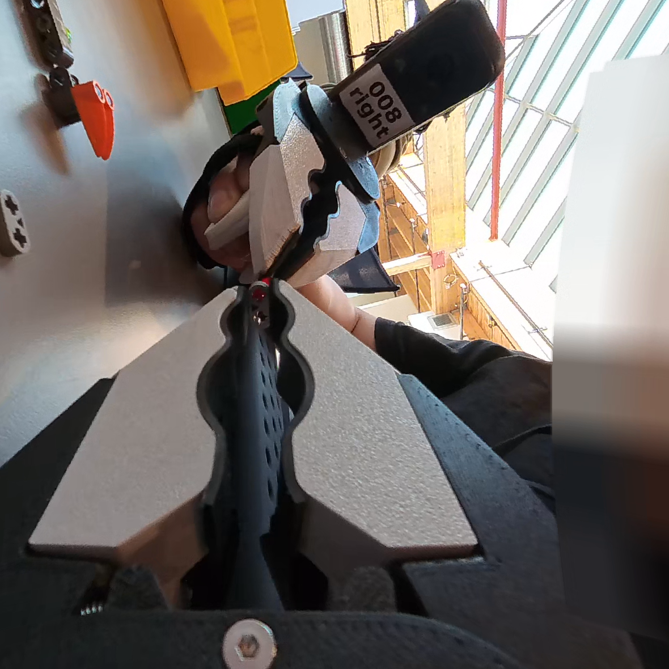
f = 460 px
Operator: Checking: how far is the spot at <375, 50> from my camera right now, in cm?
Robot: 453.9 centimetres
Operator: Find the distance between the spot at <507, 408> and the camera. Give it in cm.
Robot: 41.3 centimetres
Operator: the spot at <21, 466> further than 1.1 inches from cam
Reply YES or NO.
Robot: YES
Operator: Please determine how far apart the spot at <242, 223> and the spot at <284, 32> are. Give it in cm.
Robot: 30.6 centimetres
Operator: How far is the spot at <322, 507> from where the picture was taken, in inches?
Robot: 2.7 inches
